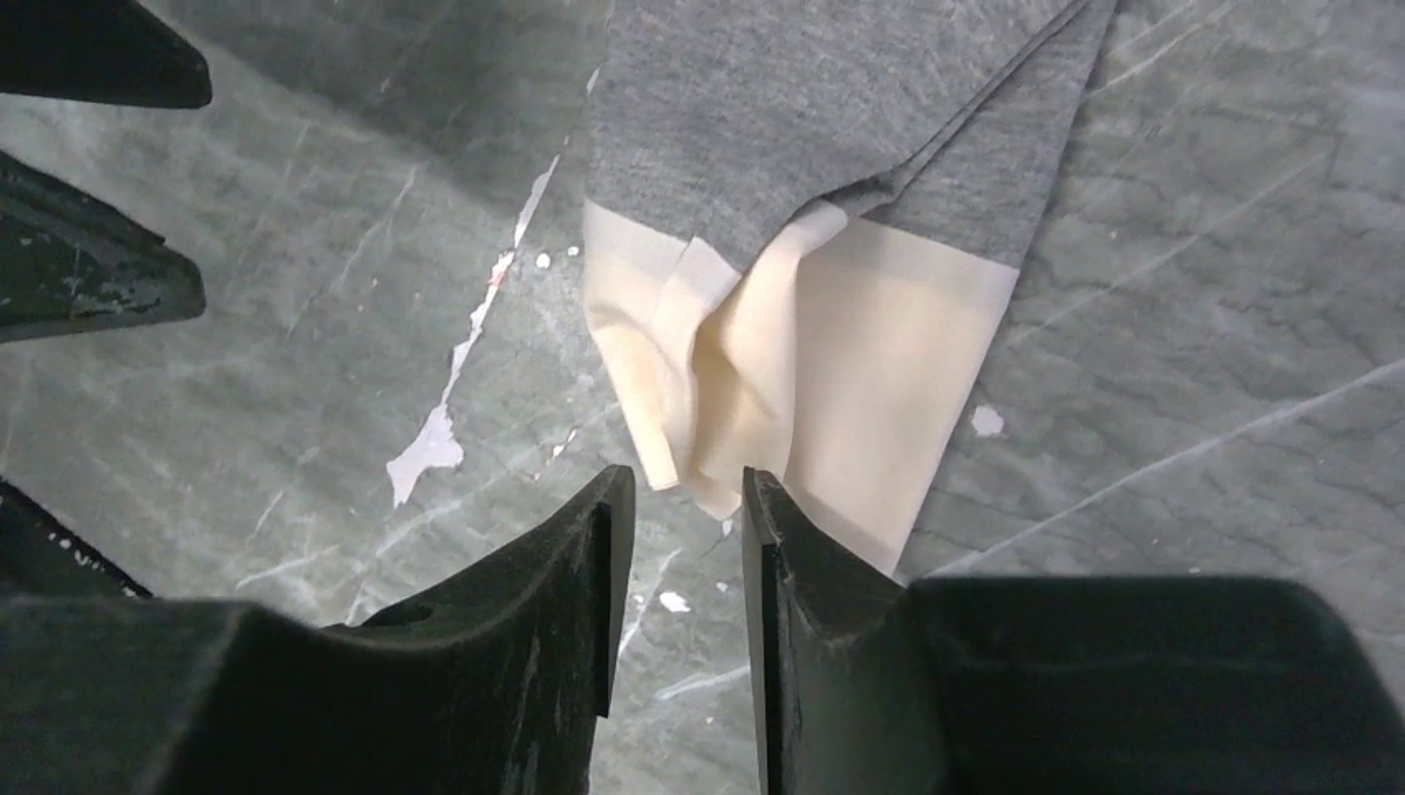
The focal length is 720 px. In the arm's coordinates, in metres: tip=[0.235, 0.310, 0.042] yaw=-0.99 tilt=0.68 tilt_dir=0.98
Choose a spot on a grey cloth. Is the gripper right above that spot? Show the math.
Grey cloth: at (885, 106)
Spot straight below the gripper: (713, 457)
Error right in the picture ≈ 0.035 m
Error up in the picture ≈ 0.075 m
Picture right, in the arm's axes = (cos(yaw), sin(yaw)) = (cos(-0.99), sin(-0.99)) = (0.549, -0.836)
Picture up, in the arm's axes = (-sin(yaw), cos(yaw)) = (0.836, 0.549)
Move = error right × picture right + error up × picture up = 0.035 × (0.549, -0.836) + 0.075 × (0.836, 0.549) = (0.082, 0.012) m
Target = tip + move = (0.235, 0.310) + (0.082, 0.012) = (0.317, 0.322) m
Distance to move = √(0.082² + 0.012²) = 0.083 m
Lined up (within 0.02 m)? 0.083 ≥ 0.02, so no
